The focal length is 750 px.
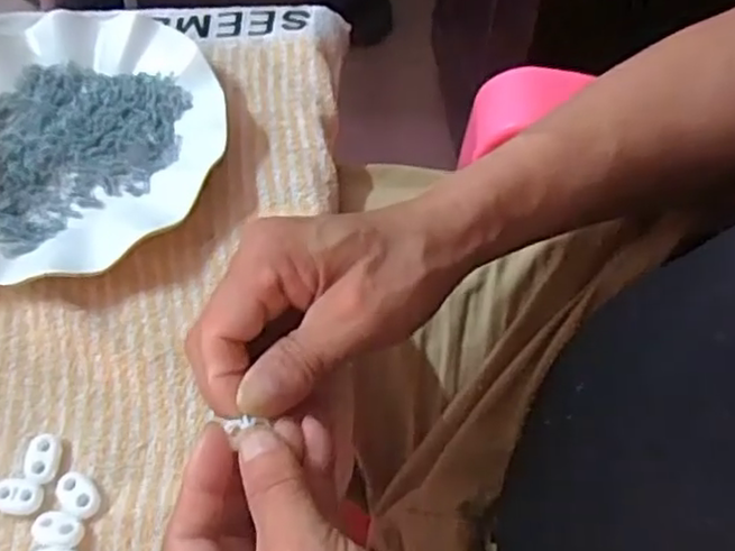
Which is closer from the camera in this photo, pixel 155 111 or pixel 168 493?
pixel 168 493

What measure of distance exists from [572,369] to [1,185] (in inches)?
12.27

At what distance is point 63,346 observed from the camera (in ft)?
1.155

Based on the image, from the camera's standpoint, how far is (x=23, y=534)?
12.12 inches

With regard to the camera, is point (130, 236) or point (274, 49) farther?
point (274, 49)

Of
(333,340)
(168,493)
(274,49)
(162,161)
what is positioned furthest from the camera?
(274,49)

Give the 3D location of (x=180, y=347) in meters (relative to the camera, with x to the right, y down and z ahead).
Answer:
(-0.091, 0.035, 0.358)

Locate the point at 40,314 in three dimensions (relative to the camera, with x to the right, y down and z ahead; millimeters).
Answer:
(-162, 19, 360)

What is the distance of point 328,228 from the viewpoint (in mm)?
294

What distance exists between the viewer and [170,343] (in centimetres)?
35.7

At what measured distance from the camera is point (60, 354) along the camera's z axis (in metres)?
0.351

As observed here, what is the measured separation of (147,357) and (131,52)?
0.195 meters

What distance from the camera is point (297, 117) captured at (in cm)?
42.9

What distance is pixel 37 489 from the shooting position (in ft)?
1.034

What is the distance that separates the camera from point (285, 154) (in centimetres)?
41.9

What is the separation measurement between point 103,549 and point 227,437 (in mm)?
81

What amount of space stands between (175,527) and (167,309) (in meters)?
0.129

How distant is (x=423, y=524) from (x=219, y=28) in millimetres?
320

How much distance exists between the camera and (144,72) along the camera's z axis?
434 millimetres

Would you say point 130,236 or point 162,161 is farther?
point 162,161

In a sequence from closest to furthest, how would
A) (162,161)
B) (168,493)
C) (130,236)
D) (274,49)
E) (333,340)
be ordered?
(333,340) → (168,493) → (130,236) → (162,161) → (274,49)

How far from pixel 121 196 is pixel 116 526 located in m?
0.176

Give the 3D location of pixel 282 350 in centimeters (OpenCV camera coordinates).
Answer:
(-3.4, 2.9, 29.3)
